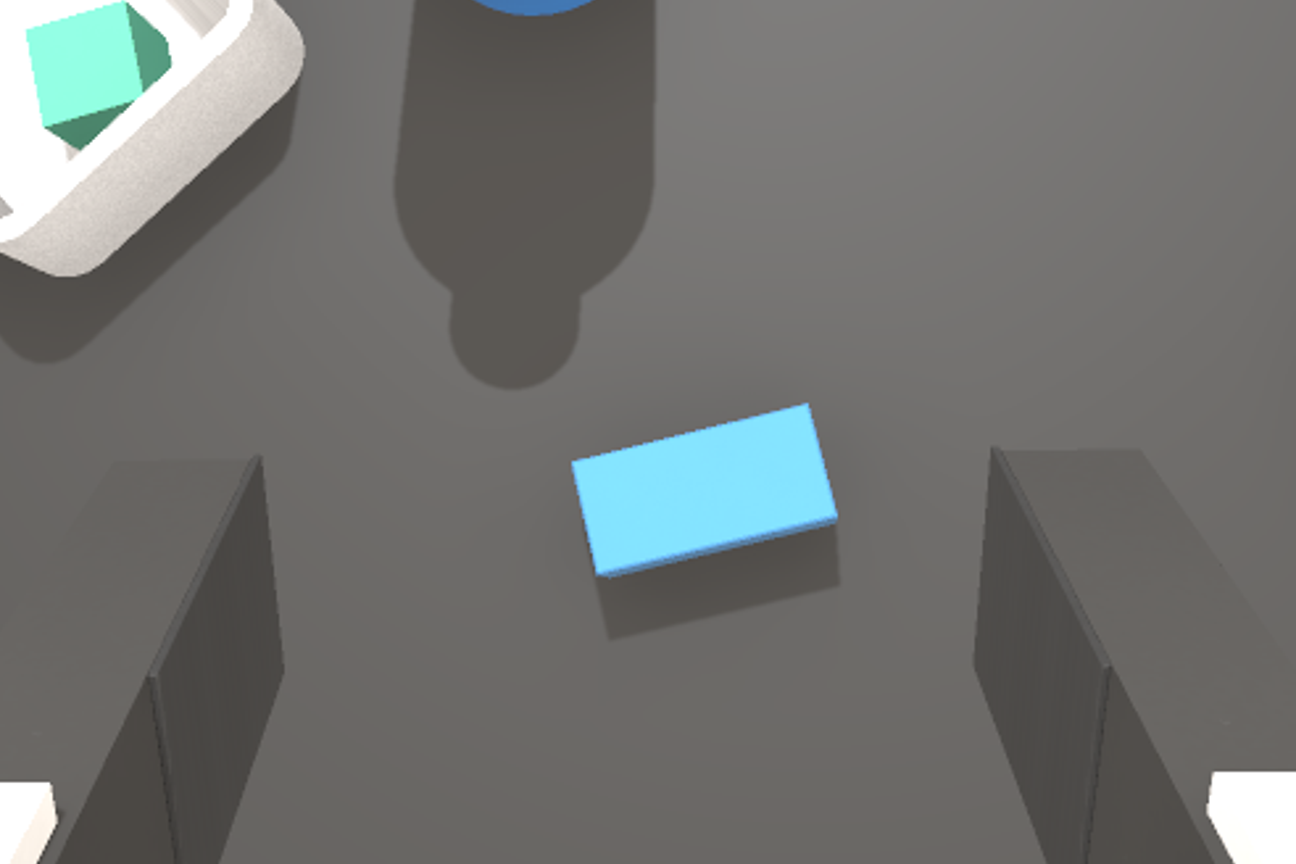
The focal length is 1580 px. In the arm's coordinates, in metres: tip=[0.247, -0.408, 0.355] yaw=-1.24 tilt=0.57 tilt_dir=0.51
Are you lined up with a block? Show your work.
Block: pixel (704, 491)
Spot straight below the gripper: (750, 602)
Gap right in the picture ~ -0.008 m
Gap up in the picture ~ 0.025 m
Picture right, in the arm's axes = (cos(yaw), sin(yaw)) = (cos(-1.24), sin(-1.24)) = (0.325, -0.946)
Picture up, in the arm's axes = (-sin(yaw), cos(yaw)) = (0.946, 0.325)
Move = gap right * picture right + gap up * picture up = -0.008 * (0.325, -0.946) + 0.025 * (0.946, 0.325) = (0.021, 0.016) m
Goal = tip + move = (0.247, -0.408) + (0.021, 0.016) = (0.268, -0.392) m
Distance to move = sqrt(0.021**2 + 0.016**2) = 0.026 m
Lined up (within 0.02 m)? 0.026 >= 0.02, so no
